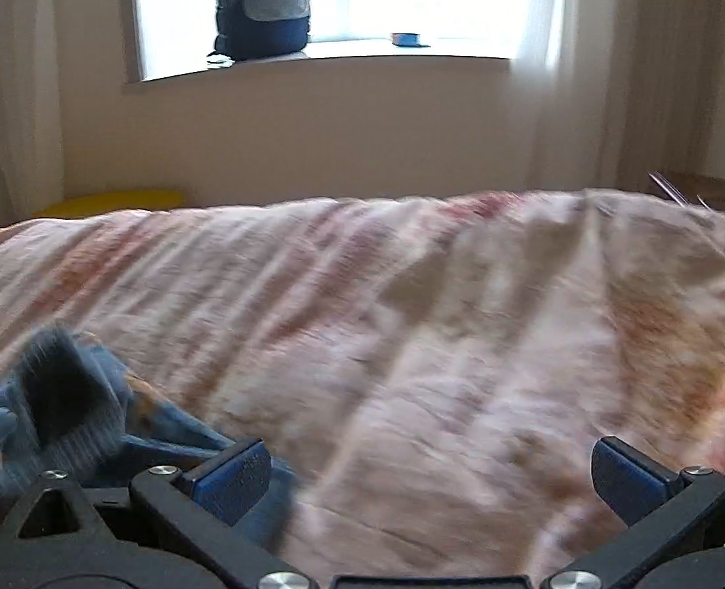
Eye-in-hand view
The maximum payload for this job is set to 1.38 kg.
Of the dark backpack at <266, 1> and the bed cover at <492, 328>, which sits deeper in the scene? Reply in plain English.
The dark backpack is further away.
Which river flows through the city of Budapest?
The Danube
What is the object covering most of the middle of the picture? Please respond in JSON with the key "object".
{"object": "bedspread"}
Distance of the surface at <544, 176> from the lens? Round it. Reply in plain English.
5 feet from the camera.
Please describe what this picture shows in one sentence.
The picture shows a robotic gripper in front of a bed with a rumpled, patterned cover, with some blue fabric at the lower left and a bright window with pale curtains in the background.
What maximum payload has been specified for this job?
The maximum payload specified is 1.38 kg.
What's farther from the viewpoint: the surface at <718, 204> or the surface at <526, 57>? Reply in plain English.
the surface at <526, 57>
Which sits further from the lens, the surface at <545, 148> or the surface at <372, 36>? Reply in plain English.
the surface at <372, 36>
